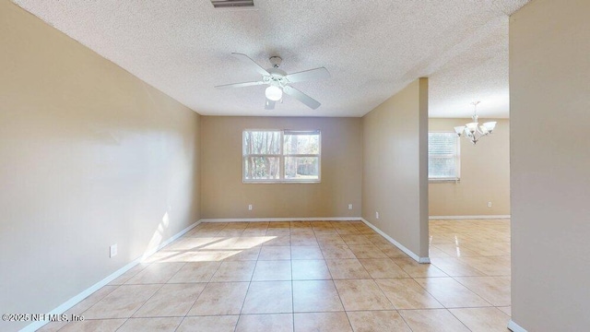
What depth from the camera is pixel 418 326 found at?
1.83 m

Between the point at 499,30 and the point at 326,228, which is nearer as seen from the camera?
the point at 499,30

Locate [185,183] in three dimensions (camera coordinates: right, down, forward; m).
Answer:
(-2.18, 0.36, 4.47)

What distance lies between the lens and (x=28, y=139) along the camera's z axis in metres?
1.72

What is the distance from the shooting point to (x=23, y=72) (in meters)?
1.69

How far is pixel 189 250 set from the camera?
349cm

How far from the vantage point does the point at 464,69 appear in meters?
2.78

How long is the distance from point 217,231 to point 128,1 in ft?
12.6

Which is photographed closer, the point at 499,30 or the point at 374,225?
the point at 499,30

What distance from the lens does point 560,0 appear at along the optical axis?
1.45 metres

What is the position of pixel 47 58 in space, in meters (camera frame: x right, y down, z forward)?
(-2.07, -0.90, 1.87)

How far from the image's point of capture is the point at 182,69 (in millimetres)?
2744

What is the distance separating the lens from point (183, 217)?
14.3 feet

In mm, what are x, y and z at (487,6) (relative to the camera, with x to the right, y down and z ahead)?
(1431, -1184, 1666)

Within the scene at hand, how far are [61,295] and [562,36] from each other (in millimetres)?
4277

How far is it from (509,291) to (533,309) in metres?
0.89

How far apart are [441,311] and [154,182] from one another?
387 centimetres

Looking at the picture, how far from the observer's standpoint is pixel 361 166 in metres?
5.38

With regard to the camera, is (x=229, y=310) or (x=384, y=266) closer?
(x=229, y=310)

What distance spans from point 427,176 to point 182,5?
129 inches

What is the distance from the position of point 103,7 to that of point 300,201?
177 inches

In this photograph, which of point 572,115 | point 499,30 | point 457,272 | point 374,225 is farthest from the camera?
point 374,225

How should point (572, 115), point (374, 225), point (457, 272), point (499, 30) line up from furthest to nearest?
point (374, 225) > point (457, 272) > point (499, 30) > point (572, 115)
